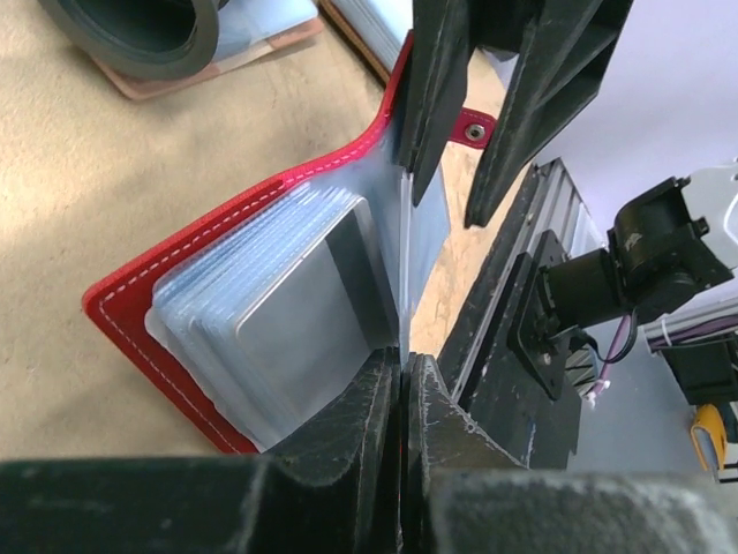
How much reach is still needed along the approach axis to get level with the dark cylinder near (141, 23)? Use cm. Reply in plain English.
Answer:
Moving straight along its axis, the tool tip reaches the level of the dark cylinder near (141, 23) after 9.9 cm.
Sideways move to line up with the dark cylinder near (141, 23), please. Use cm. Reply in plain English.
Answer:
Centering the tool tip on the dark cylinder near (141, 23) calls for a sideways translation of 9.3 cm to the left.
